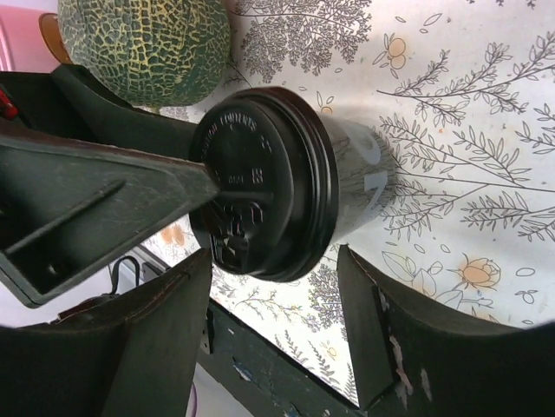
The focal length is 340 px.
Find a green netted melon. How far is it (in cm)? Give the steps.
Location: (159, 52)
Opposite edges: (68, 53), (229, 53)
Span in pixels = 229 − 68 = 161 px
Actual span ≈ 11.1 cm
Distance from the camera = focal length × actual span ÷ span in pixels = 340 × 11.1 ÷ 161 = 23.4 cm
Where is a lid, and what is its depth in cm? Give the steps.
Location: (269, 225)
Opposite edges: (262, 89), (265, 279)
Span in pixels = √((265 − 262)² + (279 − 89)²) = 190 px
Actual span ≈ 8.3 cm
Distance from the camera = focal length × actual span ÷ span in pixels = 340 × 8.3 ÷ 190 = 14.9 cm
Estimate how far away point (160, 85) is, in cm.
23.5
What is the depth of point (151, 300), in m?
0.088
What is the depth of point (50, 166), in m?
0.129
